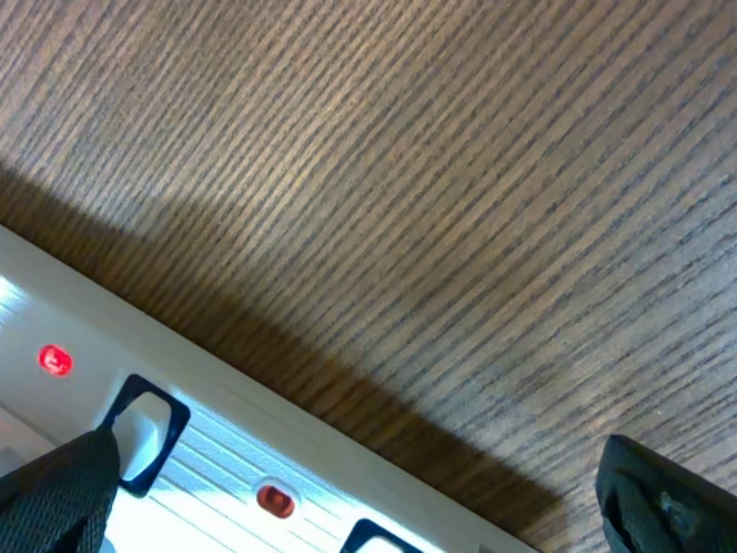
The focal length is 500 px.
what's the real distance the point at (x=76, y=145) to the point at (x=29, y=351) approximately 4.7 centimetres
i need the depth for the point at (x=550, y=472) approximately 10.4 centimetres
Camera-to-point at (x=45, y=446) range? approximately 9.7 centimetres
i need the depth for the point at (x=76, y=145) approximately 11.2 centimetres
Tell me the distance between the camera and the point at (x=310, y=85). approximately 9.8 centimetres
